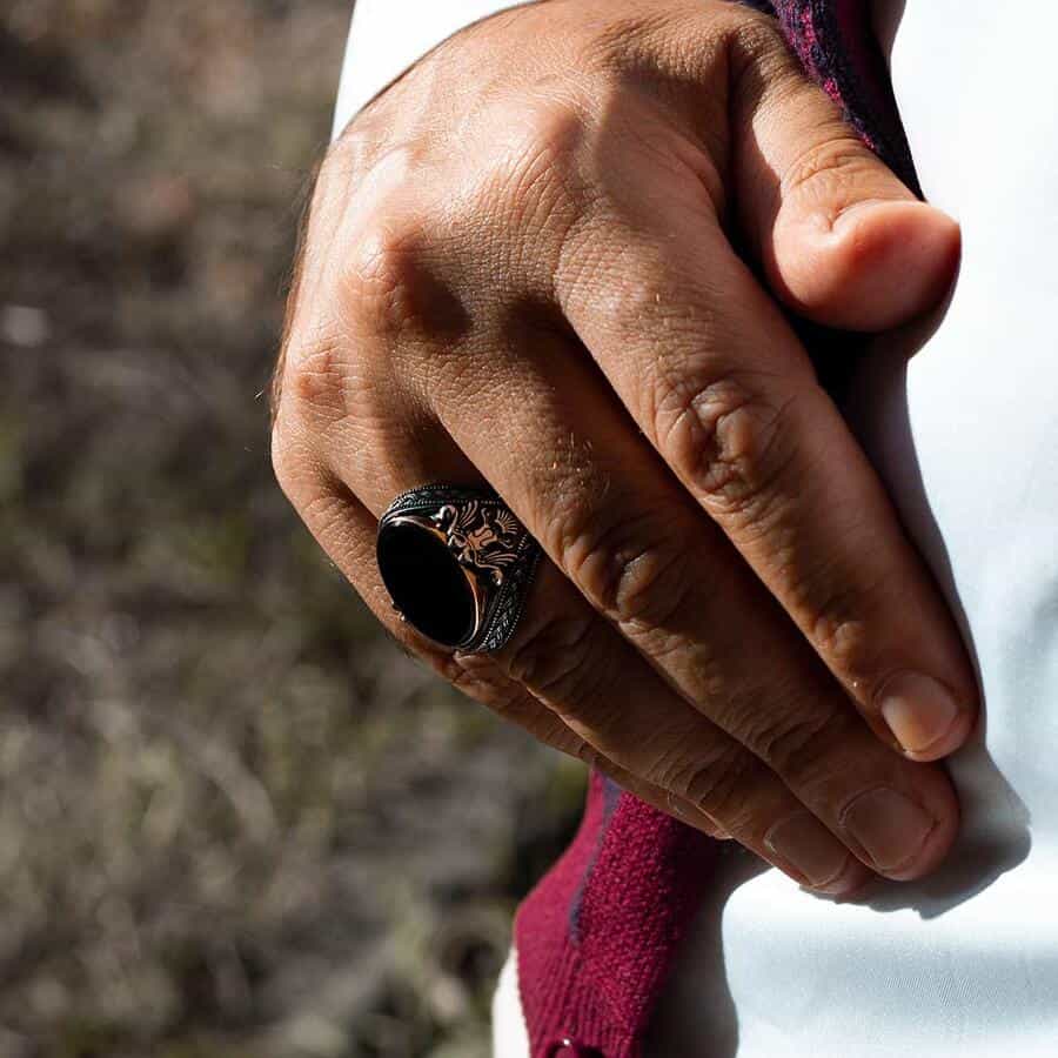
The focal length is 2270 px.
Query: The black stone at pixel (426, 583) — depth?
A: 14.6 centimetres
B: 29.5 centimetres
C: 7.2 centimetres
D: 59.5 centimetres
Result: B
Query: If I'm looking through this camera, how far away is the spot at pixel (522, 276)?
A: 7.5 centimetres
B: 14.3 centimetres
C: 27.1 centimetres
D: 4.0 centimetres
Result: C
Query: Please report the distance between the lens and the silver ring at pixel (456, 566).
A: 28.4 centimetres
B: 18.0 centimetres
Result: A
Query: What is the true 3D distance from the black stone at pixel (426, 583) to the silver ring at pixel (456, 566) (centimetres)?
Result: 1.2 centimetres.
